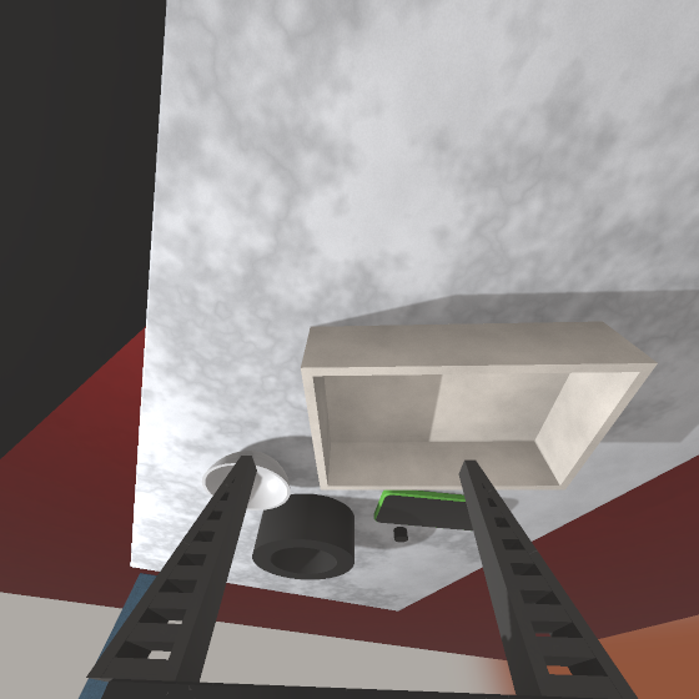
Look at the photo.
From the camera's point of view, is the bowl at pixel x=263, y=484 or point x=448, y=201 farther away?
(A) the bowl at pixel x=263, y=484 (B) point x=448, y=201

A

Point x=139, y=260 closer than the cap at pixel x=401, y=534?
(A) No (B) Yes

A

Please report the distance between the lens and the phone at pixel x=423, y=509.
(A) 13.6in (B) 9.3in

A

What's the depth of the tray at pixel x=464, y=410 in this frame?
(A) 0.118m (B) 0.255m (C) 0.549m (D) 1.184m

B

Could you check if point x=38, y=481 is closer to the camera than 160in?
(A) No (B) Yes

B

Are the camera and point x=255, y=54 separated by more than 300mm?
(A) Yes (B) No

B

